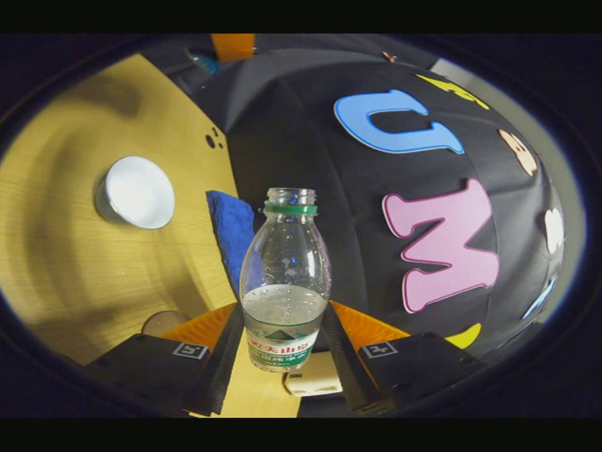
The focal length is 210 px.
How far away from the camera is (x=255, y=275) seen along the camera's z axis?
0.115 meters

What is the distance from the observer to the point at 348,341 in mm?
88

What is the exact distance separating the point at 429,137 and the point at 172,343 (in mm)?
766

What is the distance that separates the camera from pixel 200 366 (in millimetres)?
53

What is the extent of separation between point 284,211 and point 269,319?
0.240ft

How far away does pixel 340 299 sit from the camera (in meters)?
0.559

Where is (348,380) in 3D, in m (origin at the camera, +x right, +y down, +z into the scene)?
(0.025, 0.077, 0.066)

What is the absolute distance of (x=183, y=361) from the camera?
5.4 cm

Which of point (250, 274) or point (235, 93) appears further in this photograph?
point (235, 93)

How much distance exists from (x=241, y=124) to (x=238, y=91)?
159 mm

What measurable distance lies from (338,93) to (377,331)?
2.514 feet

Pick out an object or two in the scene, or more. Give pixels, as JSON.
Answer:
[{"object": "table", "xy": [69, 263]}, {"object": "uncapped water bottle", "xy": [285, 275]}]

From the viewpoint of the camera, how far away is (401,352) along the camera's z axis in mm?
66

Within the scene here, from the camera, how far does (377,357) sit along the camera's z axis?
0.214 ft

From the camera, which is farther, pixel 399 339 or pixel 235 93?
pixel 235 93

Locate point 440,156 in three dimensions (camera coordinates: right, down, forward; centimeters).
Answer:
(44.1, -25.8, 50.5)

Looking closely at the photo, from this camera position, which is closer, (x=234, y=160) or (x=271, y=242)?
(x=271, y=242)

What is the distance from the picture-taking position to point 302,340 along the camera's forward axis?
0.118m
